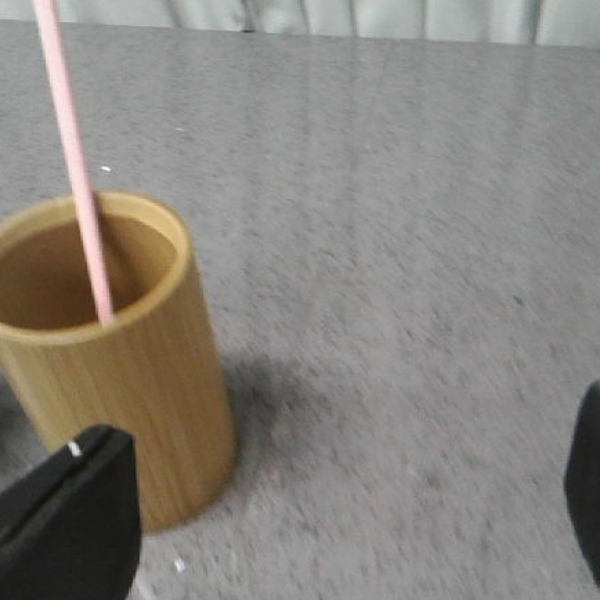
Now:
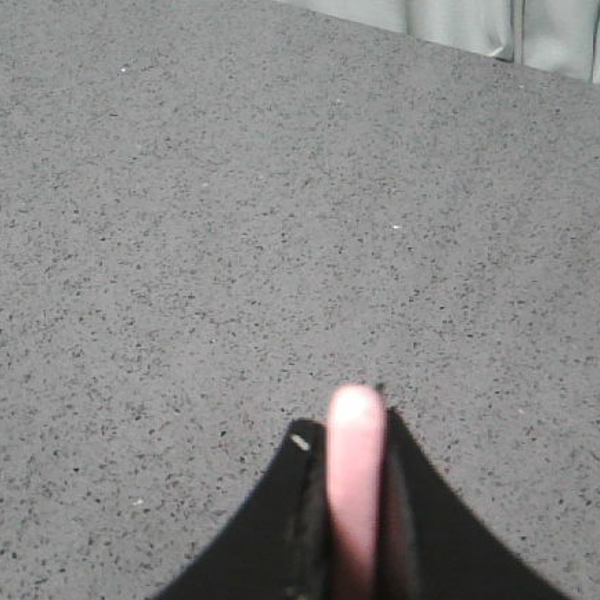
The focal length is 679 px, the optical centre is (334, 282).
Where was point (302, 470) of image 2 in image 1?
on the gripper
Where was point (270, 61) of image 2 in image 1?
[73, 57]
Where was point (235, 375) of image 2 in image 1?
hidden
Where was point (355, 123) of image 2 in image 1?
[143, 82]
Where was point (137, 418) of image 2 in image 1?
hidden
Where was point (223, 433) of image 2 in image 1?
hidden
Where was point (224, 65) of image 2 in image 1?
[37, 65]
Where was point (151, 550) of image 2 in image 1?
hidden
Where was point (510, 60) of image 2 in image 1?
[252, 30]
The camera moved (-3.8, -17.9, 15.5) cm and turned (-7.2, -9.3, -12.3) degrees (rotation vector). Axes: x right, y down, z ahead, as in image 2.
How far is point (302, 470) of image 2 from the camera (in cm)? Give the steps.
Same point in image 1: it moves with the camera, so can't triangulate
Depth ~ 9.3 cm
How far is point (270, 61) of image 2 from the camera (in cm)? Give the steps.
Same point in image 1: (73, 57)
Lens distortion: small
Without the rotation = (73, 57) rotated by (7.2, 9.3, 12.3) degrees = (244, -70)
Parallax in y = -70 - 61 = -131 px
Pixels from centre = -70 - 282 = -352 px
Depth = (focal length * move down - pixels from centre * move ahead) / parallax = (679 * (-17.9) - (-352) * 15.5) / (-131) = (-12154.1 - (-5456)) / (-131) = -6698.1 / (-131) = 51.1 cm
